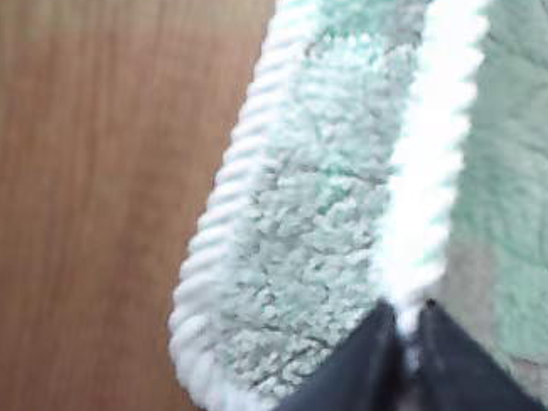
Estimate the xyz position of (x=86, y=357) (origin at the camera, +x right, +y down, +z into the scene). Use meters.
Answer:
(-0.046, 0.038, 0.205)

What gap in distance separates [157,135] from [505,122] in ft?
0.297

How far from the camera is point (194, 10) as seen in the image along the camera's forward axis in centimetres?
20.8

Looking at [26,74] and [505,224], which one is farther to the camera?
[26,74]

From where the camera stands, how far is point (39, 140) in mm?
212

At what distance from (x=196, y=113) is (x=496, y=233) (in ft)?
0.277

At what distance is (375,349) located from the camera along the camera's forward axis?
110 millimetres

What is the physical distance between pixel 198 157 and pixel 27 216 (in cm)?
4.6

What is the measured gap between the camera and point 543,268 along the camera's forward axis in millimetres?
176

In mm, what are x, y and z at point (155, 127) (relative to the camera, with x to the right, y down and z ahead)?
(-31, -21, 207)

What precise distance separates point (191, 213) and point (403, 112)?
0.201 ft

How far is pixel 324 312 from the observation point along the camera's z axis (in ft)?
0.615

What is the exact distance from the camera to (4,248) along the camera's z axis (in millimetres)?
211

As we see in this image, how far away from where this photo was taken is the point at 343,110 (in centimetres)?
19.0

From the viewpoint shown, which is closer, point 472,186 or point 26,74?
point 472,186

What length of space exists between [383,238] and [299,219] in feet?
0.071

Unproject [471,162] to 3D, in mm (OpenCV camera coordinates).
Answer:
(48, -10, 181)

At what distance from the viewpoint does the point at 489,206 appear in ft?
0.588

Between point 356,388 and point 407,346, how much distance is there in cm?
2.4

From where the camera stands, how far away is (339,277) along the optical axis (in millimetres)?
188
